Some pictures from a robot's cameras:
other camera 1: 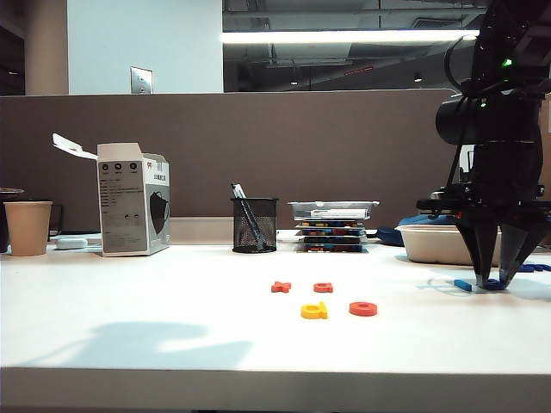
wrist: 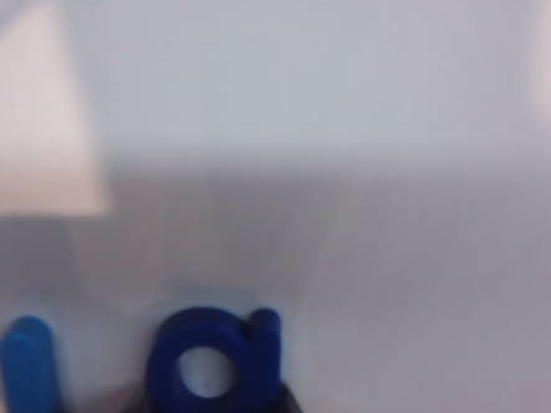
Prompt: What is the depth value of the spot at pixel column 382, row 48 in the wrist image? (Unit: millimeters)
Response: approx. 79 mm

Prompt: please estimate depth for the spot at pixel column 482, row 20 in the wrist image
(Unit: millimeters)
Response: approx. 78 mm

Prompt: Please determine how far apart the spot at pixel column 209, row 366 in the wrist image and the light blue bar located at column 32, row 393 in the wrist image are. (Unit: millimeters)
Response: approx. 29 mm

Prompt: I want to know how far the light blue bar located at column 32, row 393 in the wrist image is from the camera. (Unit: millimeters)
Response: approx. 95 mm

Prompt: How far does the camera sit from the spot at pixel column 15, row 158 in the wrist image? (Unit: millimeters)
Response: approx. 85 mm

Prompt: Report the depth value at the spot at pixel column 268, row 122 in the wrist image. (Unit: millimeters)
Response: approx. 83 mm

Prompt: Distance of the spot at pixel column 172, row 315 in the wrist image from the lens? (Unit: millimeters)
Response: approx. 95 mm

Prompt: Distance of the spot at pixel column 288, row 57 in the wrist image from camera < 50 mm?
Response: no

